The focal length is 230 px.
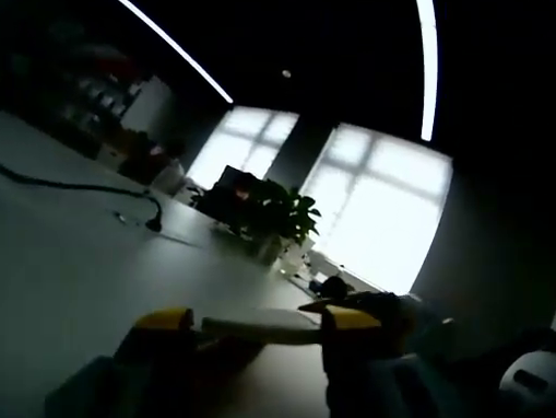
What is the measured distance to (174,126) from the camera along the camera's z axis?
14.229 ft

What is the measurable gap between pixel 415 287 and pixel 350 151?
1.875m

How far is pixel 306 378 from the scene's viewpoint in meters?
0.220

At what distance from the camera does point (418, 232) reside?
86.80 inches

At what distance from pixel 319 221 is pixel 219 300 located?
8.267ft

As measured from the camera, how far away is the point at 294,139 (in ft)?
10.971

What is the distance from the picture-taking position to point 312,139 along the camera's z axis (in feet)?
10.501

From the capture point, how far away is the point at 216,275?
1.420ft

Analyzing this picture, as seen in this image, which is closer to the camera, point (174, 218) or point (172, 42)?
point (174, 218)

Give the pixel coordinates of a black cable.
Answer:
(45, 182)

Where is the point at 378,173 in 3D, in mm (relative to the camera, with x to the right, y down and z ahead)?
(1252, -435, 2628)

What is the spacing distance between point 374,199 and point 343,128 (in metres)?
1.163

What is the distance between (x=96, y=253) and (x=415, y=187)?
2.871 meters

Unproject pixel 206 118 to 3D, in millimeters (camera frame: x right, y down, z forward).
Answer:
(-1554, -2017, 4651)

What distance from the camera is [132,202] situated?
534 millimetres

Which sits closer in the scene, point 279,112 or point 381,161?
point 381,161

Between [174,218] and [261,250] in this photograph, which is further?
[261,250]

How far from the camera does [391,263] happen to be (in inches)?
88.31

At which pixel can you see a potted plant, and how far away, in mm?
(274, 218), 1067 mm

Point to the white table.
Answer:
(34, 267)
